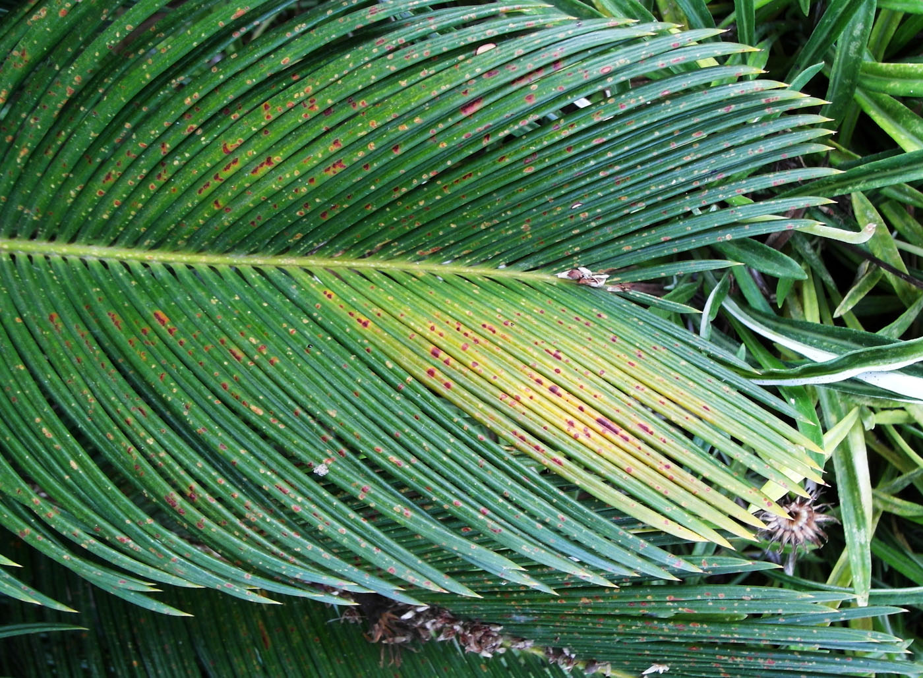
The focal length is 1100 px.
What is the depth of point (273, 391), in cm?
47.4
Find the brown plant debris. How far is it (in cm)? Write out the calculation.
Position in the image: (796, 526)
Opposite edges: (771, 542), (829, 505)
Size in pixels = sqrt((829 - 771)^2 + (542 - 505)^2) = 69 px
Physical size: about 3.5 cm
Distance = focal length * physical size / size in pixels = 1100 * 3.5 / 69 = 55.8 cm
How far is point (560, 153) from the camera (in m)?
0.496
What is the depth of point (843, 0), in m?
0.527
